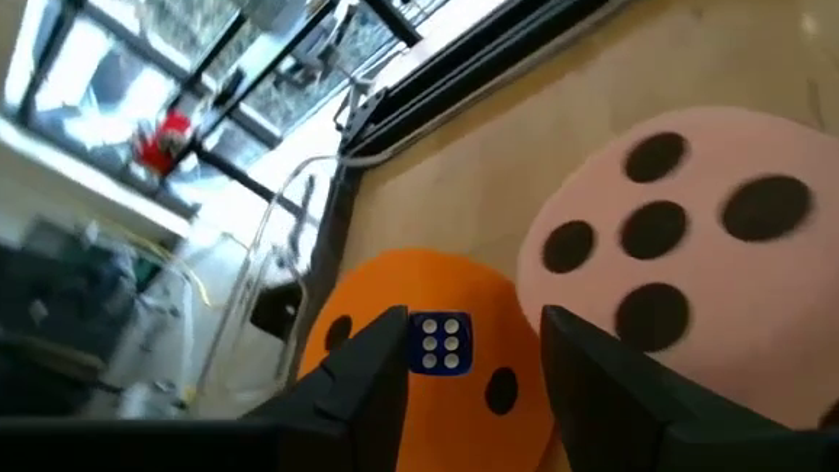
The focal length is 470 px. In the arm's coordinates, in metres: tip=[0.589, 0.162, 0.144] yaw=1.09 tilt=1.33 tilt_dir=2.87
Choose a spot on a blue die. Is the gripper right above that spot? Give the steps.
Blue die: at (437, 363)
Spot straight below the gripper: (470, 327)
Gap right in the picture ≈ -0.006 m
Gap up in the picture ≈ -0.010 m
Picture right, in the arm's axes = (cos(yaw), sin(yaw)) = (cos(1.09), sin(1.09)) = (0.462, 0.887)
Picture up, in the arm's axes = (-sin(yaw), cos(yaw)) = (-0.887, 0.462)
Move = gap right × picture right + gap up × picture up = -0.006 × (0.462, 0.887) + (-0.010) × (-0.887, 0.462) = (0.006, -0.010) m
Goal = tip + move = (0.589, 0.162) + (0.006, -0.010) = (0.595, 0.152) m
Length of the move = √(0.006² + (-0.010)²) = 0.012 m
Lined up (within 0.02 m)? 0.012 < 0.02, so yes
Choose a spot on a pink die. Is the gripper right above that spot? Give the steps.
Pink die: at (713, 269)
Spot straight below the gripper: (470, 327)
Gap right in the picture ≈ 0.050 m
Gap up in the picture ≈ 0.006 m
Picture right, in the arm's axes = (cos(yaw), sin(yaw)) = (cos(1.09), sin(1.09)) = (0.462, 0.887)
Picture up, in the arm's axes = (-sin(yaw), cos(yaw)) = (-0.887, 0.462)
Move = gap right × picture right + gap up × picture up = 0.050 × (0.462, 0.887) + 0.006 × (-0.887, 0.462) = (0.018, 0.047) m
Goal = tip + move = (0.589, 0.162) + (0.018, 0.047) = (0.607, 0.209) m
Length of the move = √(0.018² + 0.047²) = 0.050 m
Lined up (within 0.02 m)? 0.050 ≥ 0.02, so no
